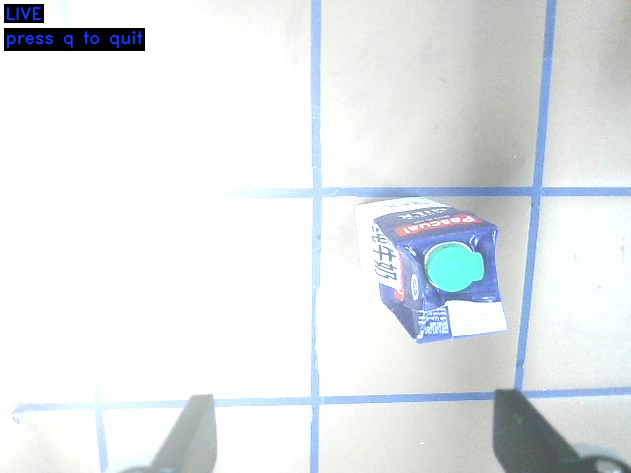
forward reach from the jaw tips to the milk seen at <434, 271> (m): 0.145
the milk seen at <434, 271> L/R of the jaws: right
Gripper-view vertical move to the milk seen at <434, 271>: up
